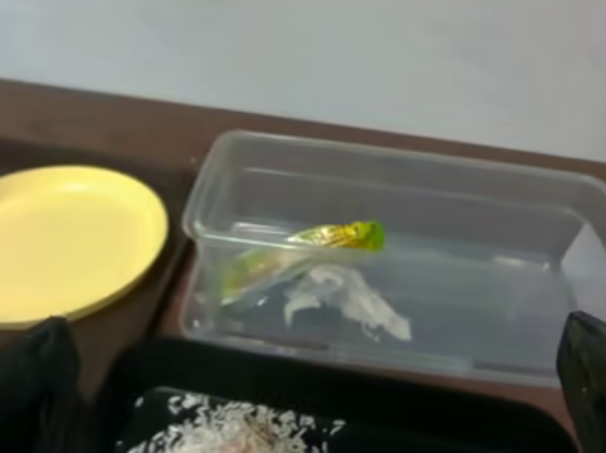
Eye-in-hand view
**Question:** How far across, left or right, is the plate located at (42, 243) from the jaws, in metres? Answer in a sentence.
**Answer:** The lateral move that lines the hand up with the plate located at (42, 243) is 0.219 metres to the left.

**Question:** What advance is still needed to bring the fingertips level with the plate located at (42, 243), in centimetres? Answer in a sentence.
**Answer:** The forward offset of the plate located at (42, 243) from the gripper's fingertips along the gripper's pointing direction is 26.9 centimetres.

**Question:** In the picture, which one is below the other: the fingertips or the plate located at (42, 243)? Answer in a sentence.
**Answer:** The fingertips appear below the plate located at (42, 243) in the picture.

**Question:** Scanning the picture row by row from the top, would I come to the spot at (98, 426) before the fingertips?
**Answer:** No.

